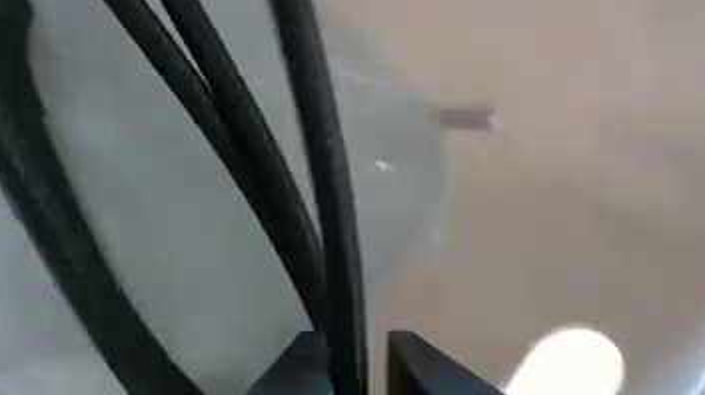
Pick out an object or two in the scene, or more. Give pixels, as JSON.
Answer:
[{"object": "black cable", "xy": [332, 200]}]

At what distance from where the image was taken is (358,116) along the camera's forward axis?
0.514 ft

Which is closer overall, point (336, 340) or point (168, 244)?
point (336, 340)

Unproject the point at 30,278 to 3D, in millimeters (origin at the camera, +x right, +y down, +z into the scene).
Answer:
(-64, 16, 123)

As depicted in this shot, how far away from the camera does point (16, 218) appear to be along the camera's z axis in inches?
4.73

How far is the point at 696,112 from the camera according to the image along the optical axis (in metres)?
0.118

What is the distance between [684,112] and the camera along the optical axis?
0.120 metres

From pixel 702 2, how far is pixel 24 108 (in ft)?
0.381

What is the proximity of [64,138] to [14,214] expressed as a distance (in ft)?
0.057

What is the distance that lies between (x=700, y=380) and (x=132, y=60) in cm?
12.2

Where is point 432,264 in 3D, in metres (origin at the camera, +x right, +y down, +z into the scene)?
(0.020, 0.017, 0.162)

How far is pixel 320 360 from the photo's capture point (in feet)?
0.307

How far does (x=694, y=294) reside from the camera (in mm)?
125

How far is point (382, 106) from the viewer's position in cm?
15.9

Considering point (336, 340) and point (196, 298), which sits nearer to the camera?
point (336, 340)

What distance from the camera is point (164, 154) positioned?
134mm

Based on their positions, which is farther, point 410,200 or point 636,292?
point 410,200

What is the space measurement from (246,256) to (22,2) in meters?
0.067
